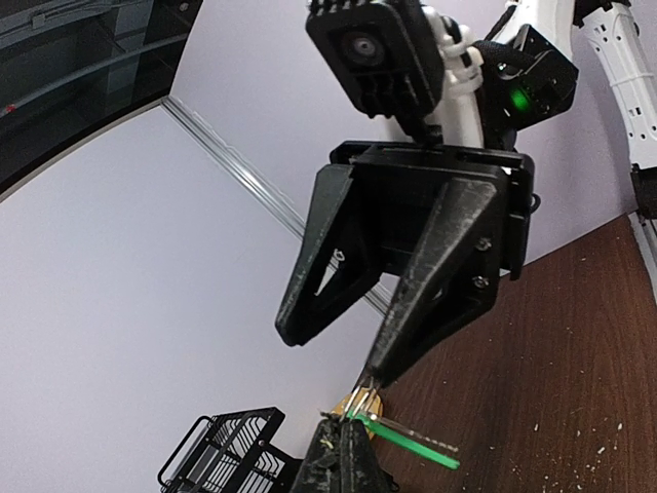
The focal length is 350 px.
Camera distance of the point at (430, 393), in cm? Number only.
58.9

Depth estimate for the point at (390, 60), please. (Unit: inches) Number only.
3.8

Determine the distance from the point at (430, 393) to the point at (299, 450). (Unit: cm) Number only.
33.5

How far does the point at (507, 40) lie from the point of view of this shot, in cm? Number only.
21.8

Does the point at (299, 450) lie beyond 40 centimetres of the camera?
Yes.

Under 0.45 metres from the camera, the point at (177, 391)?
No.

